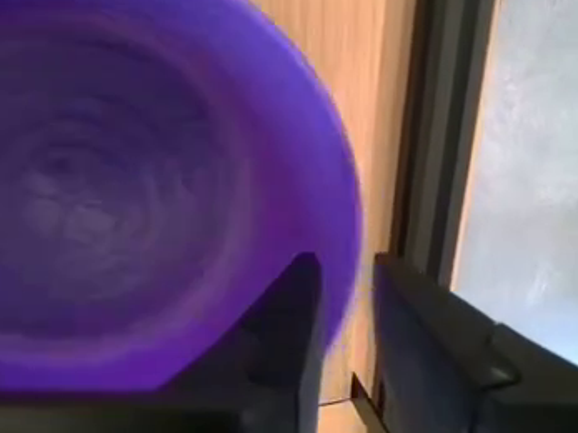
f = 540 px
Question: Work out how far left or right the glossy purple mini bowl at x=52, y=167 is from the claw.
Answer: left by 7.4 centimetres

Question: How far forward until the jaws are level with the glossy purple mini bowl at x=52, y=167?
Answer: 4.4 centimetres

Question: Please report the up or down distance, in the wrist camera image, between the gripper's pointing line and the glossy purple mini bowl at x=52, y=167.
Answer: up by 0.9 centimetres

